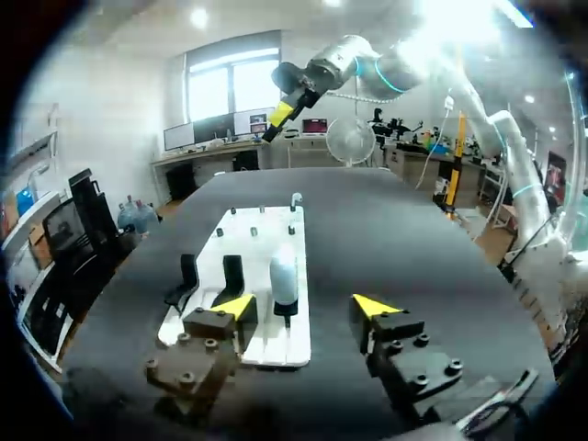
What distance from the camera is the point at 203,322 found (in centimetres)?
6.6

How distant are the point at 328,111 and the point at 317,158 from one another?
800 mm

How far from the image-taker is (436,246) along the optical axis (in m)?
0.260

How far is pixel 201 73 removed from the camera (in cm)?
206.0

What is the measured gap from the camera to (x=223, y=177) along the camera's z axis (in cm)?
65.8

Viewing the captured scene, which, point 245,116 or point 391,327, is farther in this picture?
point 245,116

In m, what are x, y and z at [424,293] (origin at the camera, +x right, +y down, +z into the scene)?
(0.143, 0.081, 0.185)

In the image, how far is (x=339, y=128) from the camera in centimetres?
112.8

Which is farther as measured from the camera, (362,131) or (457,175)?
(362,131)

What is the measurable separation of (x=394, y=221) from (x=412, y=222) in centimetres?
4.0

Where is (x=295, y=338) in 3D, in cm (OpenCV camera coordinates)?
(-0.6, 10.1, 15.1)

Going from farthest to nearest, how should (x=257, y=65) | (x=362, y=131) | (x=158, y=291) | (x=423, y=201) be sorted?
(x=257, y=65) → (x=362, y=131) → (x=423, y=201) → (x=158, y=291)

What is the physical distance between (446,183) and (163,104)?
12.664 feet

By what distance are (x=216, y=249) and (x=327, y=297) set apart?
17.7 centimetres

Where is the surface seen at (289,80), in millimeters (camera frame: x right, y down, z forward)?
(-23, -267, 285)

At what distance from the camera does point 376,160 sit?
1.954 m

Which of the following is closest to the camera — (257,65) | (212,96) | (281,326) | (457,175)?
(281,326)

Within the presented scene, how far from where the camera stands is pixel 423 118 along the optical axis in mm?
2224

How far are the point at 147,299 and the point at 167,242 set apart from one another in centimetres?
14.5

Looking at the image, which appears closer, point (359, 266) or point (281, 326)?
point (281, 326)

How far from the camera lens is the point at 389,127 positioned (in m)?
1.551

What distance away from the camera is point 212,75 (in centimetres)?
210.1

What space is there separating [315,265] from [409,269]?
0.414ft
